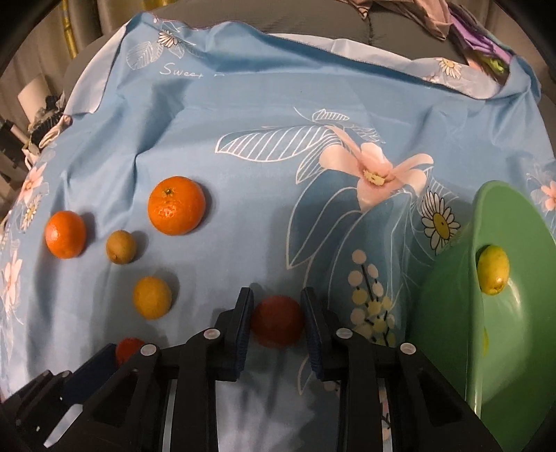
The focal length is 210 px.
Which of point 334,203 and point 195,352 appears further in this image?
point 334,203

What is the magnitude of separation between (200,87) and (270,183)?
260 mm

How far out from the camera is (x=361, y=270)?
0.100 m

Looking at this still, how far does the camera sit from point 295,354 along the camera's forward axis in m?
0.111

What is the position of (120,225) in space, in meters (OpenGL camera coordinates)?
(-0.138, 0.011, -0.151)

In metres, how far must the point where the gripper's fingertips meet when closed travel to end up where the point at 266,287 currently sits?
0.010

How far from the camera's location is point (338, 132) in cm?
15.8

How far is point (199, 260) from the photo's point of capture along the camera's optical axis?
138 millimetres

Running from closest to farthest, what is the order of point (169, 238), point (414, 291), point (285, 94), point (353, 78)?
1. point (414, 291)
2. point (169, 238)
3. point (285, 94)
4. point (353, 78)

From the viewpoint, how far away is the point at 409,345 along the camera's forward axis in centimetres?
6.6

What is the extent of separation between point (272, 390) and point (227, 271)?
80 mm

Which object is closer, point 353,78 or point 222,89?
point 222,89

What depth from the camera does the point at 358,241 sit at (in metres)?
0.106

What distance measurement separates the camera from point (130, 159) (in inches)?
5.74

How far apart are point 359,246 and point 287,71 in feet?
1.213

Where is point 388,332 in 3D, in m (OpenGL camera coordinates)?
(0.053, -0.045, -0.086)

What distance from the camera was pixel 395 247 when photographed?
0.117 m

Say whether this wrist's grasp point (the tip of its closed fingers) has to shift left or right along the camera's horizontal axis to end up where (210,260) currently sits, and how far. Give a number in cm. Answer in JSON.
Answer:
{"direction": "left", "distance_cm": 4.6}

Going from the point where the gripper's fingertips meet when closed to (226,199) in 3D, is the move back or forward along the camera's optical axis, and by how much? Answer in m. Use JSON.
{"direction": "forward", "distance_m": 0.026}

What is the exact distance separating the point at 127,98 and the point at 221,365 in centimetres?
36.4

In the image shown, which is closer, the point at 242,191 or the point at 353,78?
the point at 242,191

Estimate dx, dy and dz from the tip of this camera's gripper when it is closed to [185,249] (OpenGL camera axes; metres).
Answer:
(-0.066, 0.028, -0.012)

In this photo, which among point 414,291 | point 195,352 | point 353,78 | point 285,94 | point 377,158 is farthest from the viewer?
point 353,78

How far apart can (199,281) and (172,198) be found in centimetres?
5.7

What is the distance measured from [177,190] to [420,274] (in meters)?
0.174

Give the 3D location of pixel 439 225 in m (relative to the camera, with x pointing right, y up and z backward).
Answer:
(0.142, 0.012, -0.148)

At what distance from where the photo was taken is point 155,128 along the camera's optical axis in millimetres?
178
